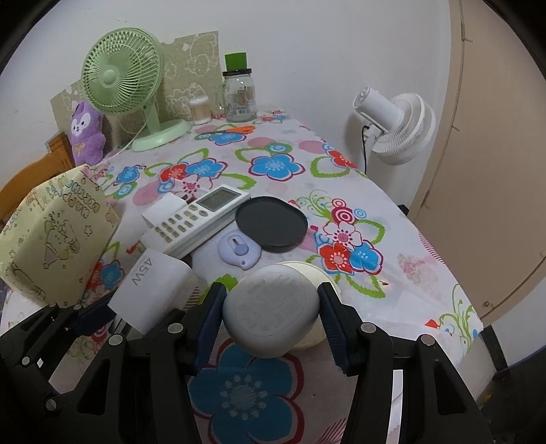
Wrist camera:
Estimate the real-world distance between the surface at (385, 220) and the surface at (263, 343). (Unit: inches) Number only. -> 7.7
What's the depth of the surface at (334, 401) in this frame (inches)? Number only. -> 4.0
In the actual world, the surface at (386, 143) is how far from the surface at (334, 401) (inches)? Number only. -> 27.1
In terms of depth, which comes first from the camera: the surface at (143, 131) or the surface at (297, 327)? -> surface at (297, 327)
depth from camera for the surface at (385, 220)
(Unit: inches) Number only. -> 8.5
